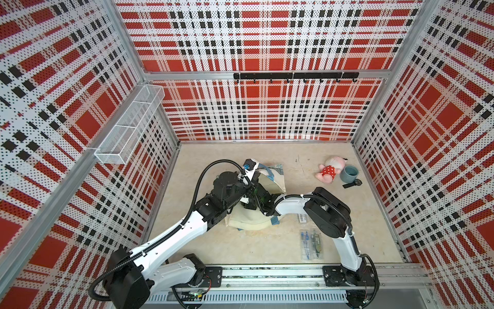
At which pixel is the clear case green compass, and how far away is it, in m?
(316, 238), 0.832 m
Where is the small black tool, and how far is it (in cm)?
(357, 182), 103.1 cm
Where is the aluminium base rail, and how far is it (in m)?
(385, 286), 0.724 m
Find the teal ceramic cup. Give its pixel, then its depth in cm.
(349, 173), 103.8 cm
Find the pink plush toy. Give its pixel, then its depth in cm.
(333, 166), 102.0 cm
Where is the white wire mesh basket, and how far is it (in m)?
(147, 102), 0.786 m
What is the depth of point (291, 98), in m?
1.050
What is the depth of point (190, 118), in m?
1.145
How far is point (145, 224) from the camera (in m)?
0.939
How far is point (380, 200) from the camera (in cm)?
101.9
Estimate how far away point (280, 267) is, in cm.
78.2
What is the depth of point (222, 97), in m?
1.035
